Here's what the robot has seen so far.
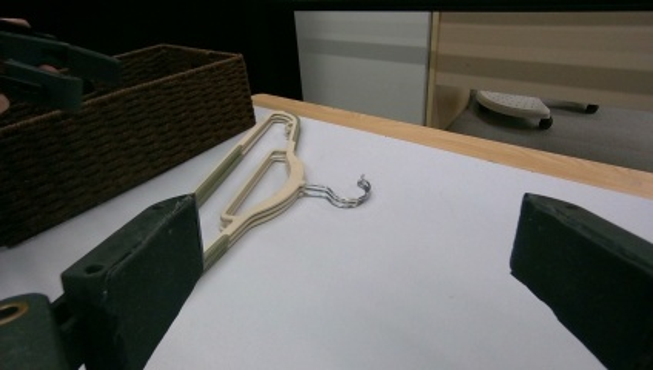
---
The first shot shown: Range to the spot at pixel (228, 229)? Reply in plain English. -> Around 353 millimeters.
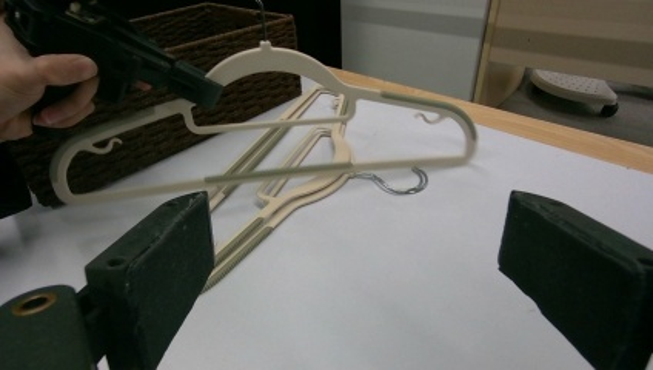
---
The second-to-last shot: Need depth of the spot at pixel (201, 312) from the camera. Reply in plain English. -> Roughly 281 millimeters from the viewpoint.
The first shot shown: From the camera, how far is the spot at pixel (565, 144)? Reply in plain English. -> Roughly 1580 millimeters from the viewpoint.
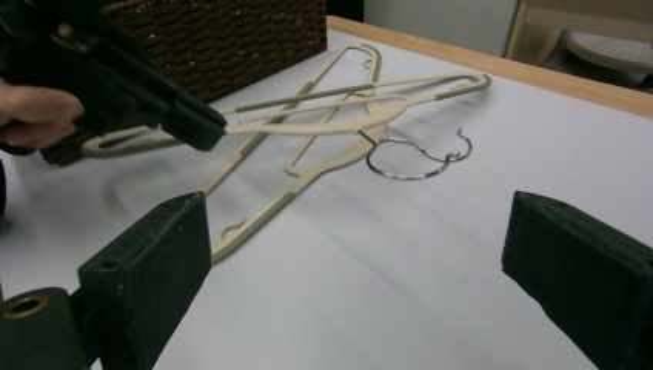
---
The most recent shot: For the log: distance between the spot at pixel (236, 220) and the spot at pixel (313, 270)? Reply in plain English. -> Approximately 79 millimeters.
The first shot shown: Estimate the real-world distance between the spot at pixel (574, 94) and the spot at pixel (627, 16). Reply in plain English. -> ~266 millimeters
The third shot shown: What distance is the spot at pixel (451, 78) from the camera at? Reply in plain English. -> Somewhere near 404 millimeters.
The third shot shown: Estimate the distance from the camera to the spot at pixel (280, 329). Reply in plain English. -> 201 millimeters, roughly.
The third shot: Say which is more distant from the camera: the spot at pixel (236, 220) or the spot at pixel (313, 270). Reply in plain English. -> The farther one is the spot at pixel (236, 220).
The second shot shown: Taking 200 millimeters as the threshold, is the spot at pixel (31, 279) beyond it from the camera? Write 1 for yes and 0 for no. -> 1
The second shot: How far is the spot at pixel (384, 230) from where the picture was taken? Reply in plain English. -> Its depth is about 301 millimeters.
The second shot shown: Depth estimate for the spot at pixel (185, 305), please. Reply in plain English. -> Somewhere near 80 millimeters.
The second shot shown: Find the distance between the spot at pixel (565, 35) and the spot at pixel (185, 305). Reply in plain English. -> That's roughly 1512 millimeters.
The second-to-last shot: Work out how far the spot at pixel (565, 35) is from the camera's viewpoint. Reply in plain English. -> 1175 millimeters, roughly.
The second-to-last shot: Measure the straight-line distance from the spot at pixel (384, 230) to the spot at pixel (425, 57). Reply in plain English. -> About 1411 millimeters.
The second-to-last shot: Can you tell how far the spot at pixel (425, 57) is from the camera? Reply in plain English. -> It's about 1507 millimeters away.
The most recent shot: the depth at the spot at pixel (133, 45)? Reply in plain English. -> Looks like 239 millimeters.
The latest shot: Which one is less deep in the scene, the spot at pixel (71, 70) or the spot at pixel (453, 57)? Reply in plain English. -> Going with the spot at pixel (71, 70).
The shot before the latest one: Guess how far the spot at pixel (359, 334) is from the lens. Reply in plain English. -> Close to 229 millimeters.
